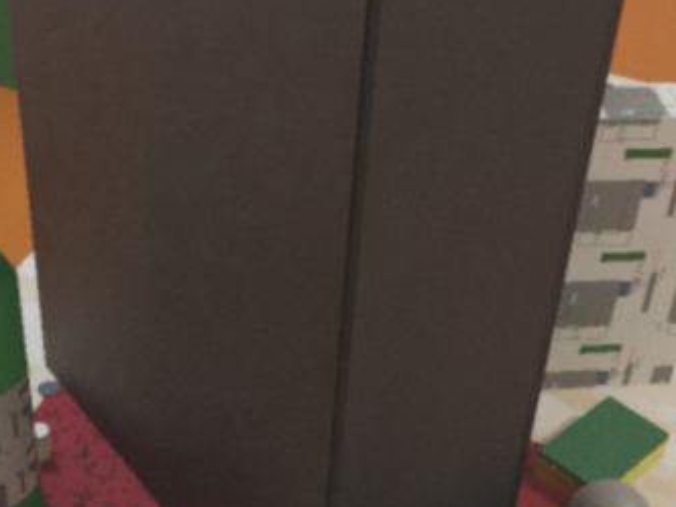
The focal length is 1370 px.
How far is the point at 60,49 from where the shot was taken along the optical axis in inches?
39.18

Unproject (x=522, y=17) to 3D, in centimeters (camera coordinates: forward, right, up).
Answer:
(72.6, 9.7, 12.4)

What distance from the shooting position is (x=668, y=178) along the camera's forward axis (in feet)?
3.765

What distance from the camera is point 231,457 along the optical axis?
978 mm

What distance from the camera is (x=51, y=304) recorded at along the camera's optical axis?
1191 millimetres

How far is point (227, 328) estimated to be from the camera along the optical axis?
2.998ft

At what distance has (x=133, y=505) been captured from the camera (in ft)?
3.718

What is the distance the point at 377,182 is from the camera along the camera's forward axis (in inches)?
28.64

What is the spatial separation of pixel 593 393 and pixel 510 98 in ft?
1.922

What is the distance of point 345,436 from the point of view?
83.5 cm

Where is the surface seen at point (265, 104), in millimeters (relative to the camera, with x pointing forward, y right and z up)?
(777, -40, 83)

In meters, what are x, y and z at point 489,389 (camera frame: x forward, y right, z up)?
(0.906, 0.101, -0.090)

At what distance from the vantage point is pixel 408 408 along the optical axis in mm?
860
